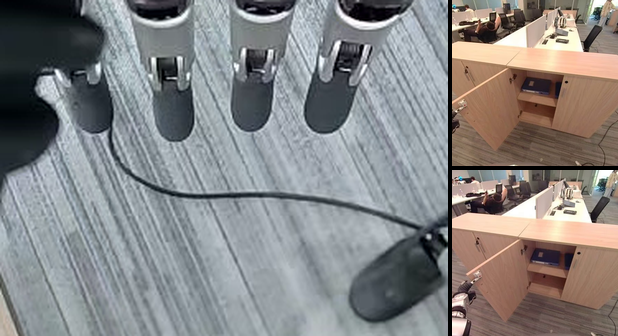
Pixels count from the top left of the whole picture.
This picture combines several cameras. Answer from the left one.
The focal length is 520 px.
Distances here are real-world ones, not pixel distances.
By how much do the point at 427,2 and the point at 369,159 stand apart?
18.4 centimetres

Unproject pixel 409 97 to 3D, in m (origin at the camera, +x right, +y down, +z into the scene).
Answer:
(0.209, -0.076, 0.651)

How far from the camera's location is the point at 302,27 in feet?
2.234

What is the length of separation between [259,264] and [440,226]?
7.94 inches

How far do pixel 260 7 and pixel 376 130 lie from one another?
0.533 m

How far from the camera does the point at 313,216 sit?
64.4 cm

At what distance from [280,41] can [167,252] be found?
0.537 metres

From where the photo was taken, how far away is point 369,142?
0.649 metres

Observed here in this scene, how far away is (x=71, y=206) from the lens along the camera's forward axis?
712mm

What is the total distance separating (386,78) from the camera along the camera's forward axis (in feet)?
2.151

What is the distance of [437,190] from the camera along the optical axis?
63.4cm

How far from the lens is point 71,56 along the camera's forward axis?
0.066m

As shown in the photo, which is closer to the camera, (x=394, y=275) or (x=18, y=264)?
(x=394, y=275)

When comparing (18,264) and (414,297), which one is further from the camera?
(18,264)

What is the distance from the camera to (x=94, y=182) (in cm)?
70.9

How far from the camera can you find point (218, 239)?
0.664 m

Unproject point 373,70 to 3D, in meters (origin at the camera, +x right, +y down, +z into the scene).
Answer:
(0.170, -0.110, 0.659)

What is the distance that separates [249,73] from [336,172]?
491mm

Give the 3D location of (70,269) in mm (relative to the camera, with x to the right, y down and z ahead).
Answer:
(-217, 143, 702)

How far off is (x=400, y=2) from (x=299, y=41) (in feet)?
1.838
